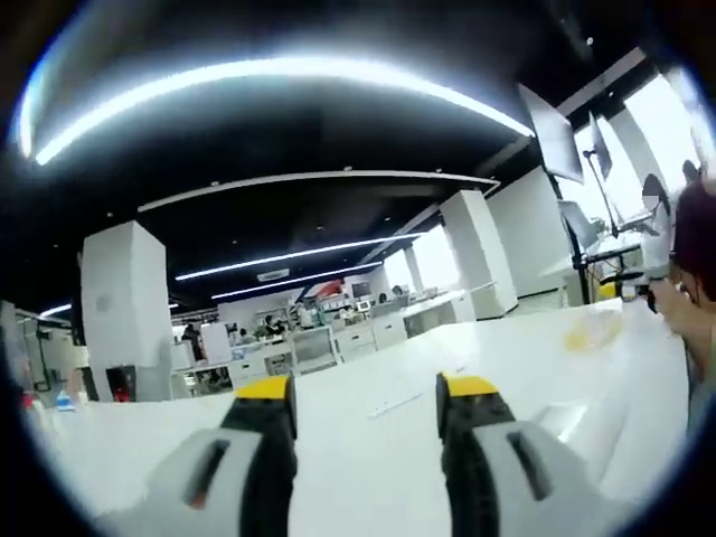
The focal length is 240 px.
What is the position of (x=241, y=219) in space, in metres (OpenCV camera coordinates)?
(-1.758, -0.684, 3.015)

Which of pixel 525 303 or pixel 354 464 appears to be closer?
pixel 354 464

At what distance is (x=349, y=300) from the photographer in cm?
482.8

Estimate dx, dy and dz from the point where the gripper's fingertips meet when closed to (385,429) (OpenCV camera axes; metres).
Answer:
(0.044, 0.257, 0.247)

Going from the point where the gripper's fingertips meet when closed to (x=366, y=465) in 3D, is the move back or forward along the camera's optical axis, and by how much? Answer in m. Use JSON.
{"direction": "forward", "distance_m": 0.139}

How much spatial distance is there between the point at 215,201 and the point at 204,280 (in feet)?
9.243

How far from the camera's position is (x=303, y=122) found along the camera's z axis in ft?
6.059

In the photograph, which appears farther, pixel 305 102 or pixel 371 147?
pixel 371 147

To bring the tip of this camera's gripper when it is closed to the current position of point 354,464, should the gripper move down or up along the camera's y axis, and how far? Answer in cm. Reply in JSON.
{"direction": "down", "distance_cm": 25.7}

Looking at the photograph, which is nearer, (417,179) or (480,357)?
(480,357)

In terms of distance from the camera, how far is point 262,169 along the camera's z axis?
226.2 cm

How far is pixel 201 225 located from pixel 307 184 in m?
1.634

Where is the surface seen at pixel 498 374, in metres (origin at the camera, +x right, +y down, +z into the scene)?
(0.306, 0.242, 0.432)

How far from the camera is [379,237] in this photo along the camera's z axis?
5.687 metres

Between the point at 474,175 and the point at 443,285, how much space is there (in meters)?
2.678

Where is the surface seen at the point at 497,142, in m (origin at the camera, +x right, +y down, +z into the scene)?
(2.061, -1.923, 2.831)

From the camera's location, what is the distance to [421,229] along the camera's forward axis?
5573 millimetres

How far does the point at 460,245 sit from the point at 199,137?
4584 mm

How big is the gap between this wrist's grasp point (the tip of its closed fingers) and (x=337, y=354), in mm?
2207

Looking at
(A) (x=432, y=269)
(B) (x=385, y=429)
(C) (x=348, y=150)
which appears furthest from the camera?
(A) (x=432, y=269)

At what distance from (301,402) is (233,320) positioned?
4784 mm

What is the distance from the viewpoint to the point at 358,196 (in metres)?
3.493

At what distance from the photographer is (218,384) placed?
3.134 meters

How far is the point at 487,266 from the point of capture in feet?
12.810

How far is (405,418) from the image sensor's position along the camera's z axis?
39.2cm

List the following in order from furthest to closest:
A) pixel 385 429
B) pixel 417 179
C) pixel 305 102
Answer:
pixel 417 179, pixel 305 102, pixel 385 429

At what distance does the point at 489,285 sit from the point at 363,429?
394.0 centimetres
